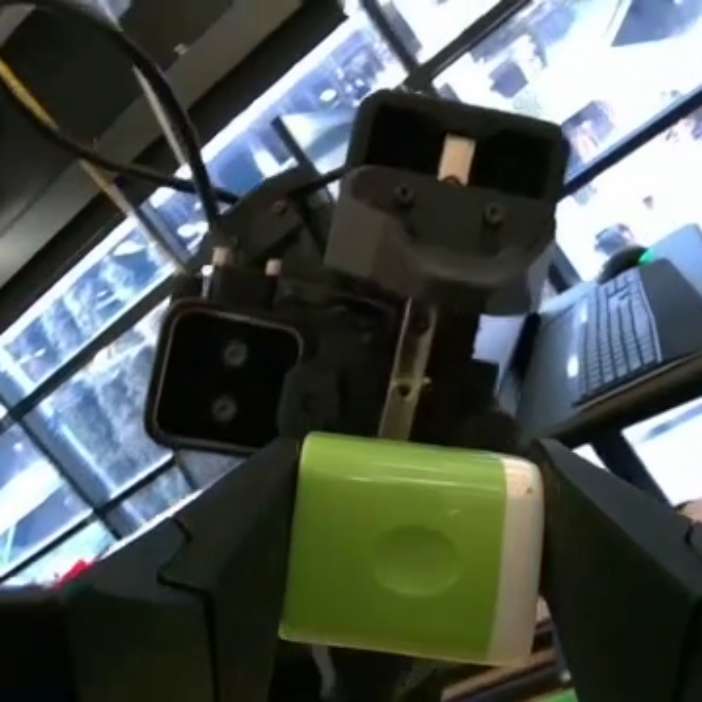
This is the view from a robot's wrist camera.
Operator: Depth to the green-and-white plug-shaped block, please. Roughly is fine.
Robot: 9 cm.
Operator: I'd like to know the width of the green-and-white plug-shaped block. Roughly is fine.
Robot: 4 cm.
